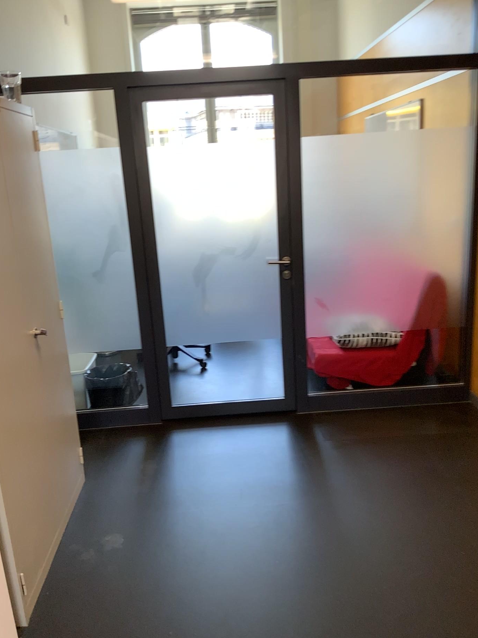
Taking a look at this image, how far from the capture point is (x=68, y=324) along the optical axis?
343cm

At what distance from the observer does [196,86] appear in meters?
3.14

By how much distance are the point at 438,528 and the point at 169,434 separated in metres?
1.69

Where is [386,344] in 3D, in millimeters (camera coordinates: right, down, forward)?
(978, 173, 3684)

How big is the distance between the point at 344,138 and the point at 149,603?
8.71 ft

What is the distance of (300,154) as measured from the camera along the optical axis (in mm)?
3295

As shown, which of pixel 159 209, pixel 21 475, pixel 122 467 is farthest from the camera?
pixel 159 209

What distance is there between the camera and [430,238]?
3468mm

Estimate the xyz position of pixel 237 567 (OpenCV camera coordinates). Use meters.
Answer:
(-0.01, 1.01, 2.27)

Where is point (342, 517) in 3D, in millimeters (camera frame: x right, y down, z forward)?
(473, 908, 2560)

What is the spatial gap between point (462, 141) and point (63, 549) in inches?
122

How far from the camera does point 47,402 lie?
245cm

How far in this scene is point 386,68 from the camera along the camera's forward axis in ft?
10.5

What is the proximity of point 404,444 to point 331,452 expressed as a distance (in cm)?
42

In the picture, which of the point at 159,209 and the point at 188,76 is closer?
the point at 188,76

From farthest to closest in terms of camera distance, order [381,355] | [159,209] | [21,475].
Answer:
1. [381,355]
2. [159,209]
3. [21,475]

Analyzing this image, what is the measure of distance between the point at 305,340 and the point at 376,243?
757 mm

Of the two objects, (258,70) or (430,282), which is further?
(430,282)

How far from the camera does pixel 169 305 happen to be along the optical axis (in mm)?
3515

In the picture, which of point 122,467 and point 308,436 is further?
point 308,436

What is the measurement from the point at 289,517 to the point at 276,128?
2129 mm

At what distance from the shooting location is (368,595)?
209 centimetres

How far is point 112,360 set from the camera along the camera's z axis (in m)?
3.84
